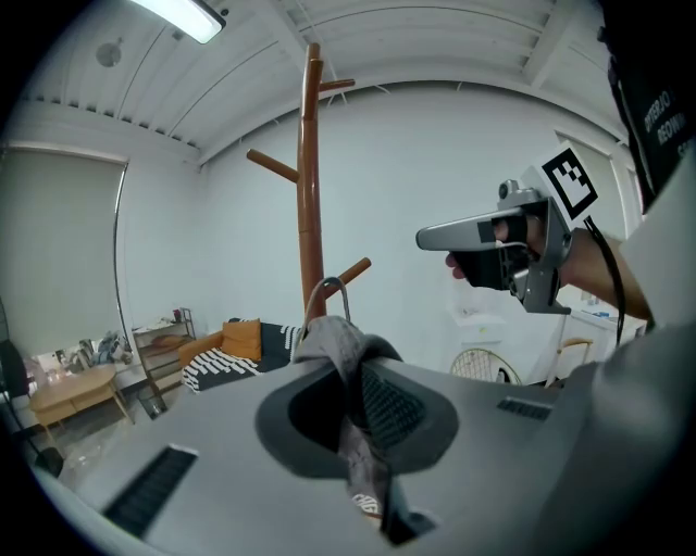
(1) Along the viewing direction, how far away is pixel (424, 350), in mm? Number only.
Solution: 1084
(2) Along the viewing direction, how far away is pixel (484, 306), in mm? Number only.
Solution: 813
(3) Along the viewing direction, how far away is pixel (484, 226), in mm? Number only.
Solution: 120
